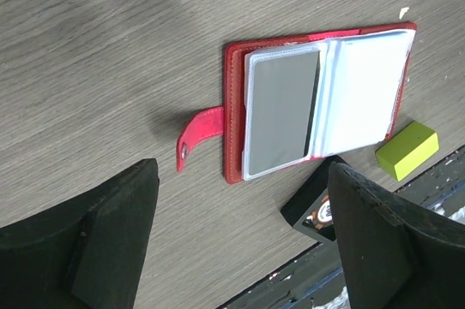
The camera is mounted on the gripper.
<question>Which direction, left or right, do you sweep the green block at (413,145) to get it closer to the gripper, as the camera sees it?</question>
<answer>left</answer>
<question>Is more or less of the green block at (413,145) found on the photo's right half than on its left half?</question>
<answer>more</answer>
